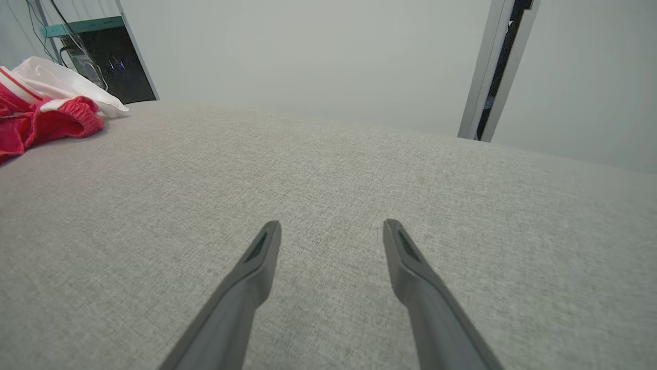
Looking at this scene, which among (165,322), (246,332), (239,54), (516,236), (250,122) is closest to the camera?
(246,332)

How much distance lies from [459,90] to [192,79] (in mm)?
751

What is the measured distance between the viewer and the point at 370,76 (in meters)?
0.53

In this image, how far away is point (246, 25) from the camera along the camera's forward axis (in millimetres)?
592

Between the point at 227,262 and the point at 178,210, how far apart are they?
0.212 feet

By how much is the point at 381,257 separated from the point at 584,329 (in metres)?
0.09

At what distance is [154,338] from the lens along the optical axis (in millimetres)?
103

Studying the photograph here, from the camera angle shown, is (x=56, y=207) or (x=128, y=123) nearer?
(x=56, y=207)

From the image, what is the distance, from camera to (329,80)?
1.898ft

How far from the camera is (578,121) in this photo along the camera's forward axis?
421 millimetres

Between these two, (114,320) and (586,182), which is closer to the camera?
(114,320)

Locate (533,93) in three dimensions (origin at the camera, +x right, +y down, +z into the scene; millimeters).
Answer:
(360, -196, 433)

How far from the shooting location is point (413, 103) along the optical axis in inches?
20.75

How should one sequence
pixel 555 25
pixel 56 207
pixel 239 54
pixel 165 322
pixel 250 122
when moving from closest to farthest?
pixel 165 322 → pixel 56 207 → pixel 250 122 → pixel 555 25 → pixel 239 54

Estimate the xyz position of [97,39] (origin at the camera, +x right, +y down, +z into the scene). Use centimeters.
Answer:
(-119.5, -85.6, 124.9)

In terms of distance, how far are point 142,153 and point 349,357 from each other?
0.27m

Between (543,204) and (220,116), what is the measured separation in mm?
351

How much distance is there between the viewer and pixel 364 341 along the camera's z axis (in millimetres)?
99

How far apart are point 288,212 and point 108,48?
1.85 meters

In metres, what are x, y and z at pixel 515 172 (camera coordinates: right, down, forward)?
(0.146, -0.025, 0.195)

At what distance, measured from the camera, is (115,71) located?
1402mm

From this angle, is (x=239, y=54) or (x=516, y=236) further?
(x=239, y=54)

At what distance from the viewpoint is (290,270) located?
4.95 inches
